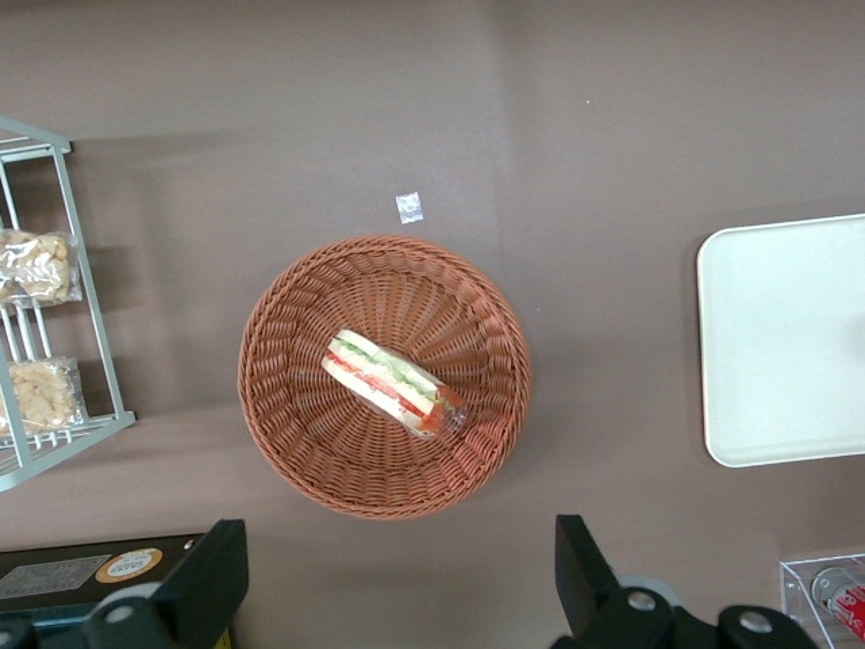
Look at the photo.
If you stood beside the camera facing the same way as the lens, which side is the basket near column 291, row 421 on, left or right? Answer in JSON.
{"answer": "left"}
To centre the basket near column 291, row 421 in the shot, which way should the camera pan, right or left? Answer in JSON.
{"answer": "left"}
